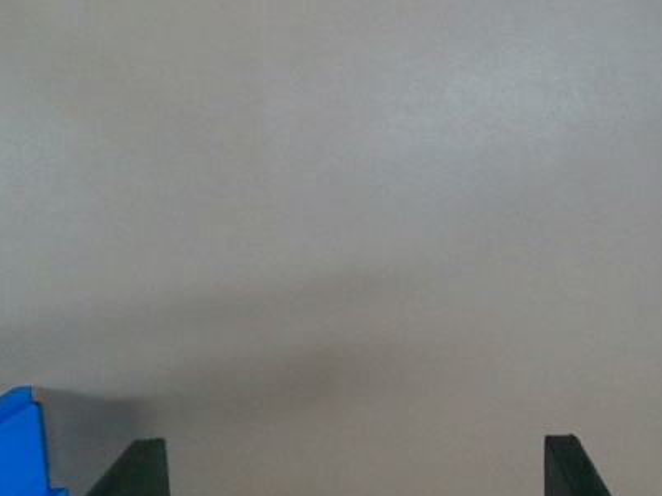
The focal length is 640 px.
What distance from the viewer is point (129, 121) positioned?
2.250 ft

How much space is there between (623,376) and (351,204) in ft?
1.114

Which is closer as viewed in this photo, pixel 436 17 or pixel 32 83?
pixel 436 17

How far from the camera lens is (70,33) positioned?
26.84 inches

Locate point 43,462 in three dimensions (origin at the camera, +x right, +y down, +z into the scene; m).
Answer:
(-0.305, 0.229, 0.731)

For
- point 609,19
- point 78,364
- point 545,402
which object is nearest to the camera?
point 609,19

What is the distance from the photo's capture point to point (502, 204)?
0.648m

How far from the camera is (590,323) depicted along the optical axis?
0.652m

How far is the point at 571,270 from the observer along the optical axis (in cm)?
64.8

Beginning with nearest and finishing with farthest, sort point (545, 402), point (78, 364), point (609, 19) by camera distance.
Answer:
point (609, 19) < point (545, 402) < point (78, 364)

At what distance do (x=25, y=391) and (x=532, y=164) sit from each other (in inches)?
23.26

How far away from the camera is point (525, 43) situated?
62.5cm

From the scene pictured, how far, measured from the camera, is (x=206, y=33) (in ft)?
2.179

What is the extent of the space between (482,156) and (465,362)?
8.60 inches

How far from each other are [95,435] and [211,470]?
0.131 m

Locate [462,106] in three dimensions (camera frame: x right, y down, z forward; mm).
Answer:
(135, -145, 641)

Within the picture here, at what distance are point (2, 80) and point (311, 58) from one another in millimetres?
326

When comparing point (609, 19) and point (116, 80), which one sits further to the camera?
point (116, 80)

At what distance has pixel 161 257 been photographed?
0.700 metres

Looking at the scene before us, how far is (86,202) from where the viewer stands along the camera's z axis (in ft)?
2.305

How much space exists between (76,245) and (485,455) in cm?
49.0

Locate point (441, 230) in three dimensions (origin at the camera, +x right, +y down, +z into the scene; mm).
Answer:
(115, -18, 660)

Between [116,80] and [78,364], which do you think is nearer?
[116,80]
